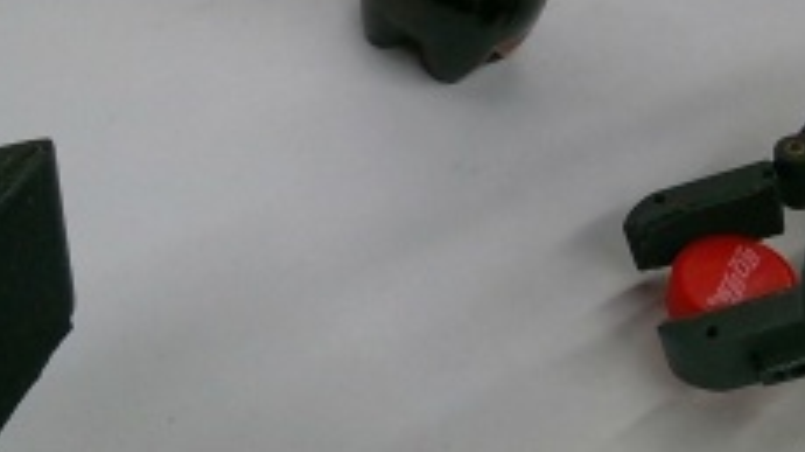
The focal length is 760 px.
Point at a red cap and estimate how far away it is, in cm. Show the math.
Location: (733, 271)
Endpoints: (671, 283), (780, 256)
Apparent size = √((780 - 671)² + (283 - 256)²) = 112 px
Real size ≈ 2.8 cm
Depth = focal length × real size / apparent size = 760 × 2.8 / 112 = 19.0 cm
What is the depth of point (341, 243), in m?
0.207
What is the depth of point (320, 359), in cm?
18.4
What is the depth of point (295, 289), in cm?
19.5
